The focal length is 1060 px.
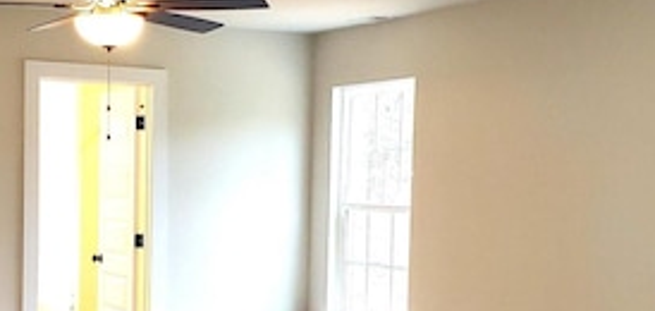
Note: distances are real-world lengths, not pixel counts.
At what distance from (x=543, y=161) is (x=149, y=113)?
2399 millimetres

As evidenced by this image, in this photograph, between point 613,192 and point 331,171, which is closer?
point 613,192

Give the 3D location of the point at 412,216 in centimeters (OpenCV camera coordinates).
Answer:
(46, 34, 587)

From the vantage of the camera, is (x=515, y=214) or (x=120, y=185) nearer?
(x=515, y=214)

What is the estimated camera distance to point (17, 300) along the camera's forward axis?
5782 mm

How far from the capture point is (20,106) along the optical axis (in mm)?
5804

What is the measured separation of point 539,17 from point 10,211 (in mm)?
2983

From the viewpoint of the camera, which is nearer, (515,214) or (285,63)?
(515,214)

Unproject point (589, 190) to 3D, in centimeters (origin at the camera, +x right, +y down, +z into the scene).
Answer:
(116, 16, 482)

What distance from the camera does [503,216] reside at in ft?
17.3

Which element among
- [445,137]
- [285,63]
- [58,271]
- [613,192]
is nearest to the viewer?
[613,192]

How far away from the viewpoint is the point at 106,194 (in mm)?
6769

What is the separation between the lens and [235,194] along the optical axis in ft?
21.3

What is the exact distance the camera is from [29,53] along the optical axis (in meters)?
5.83

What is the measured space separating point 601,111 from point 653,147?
33cm

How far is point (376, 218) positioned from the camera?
6.30 meters

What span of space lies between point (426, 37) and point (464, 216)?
3.32ft

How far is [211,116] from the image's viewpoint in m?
6.41

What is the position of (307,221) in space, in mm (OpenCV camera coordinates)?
(-132, 420, 6734)

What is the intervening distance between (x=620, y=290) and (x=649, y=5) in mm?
1207

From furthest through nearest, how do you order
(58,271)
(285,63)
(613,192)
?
(58,271), (285,63), (613,192)

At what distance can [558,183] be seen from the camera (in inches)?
196

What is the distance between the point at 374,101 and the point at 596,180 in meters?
1.90
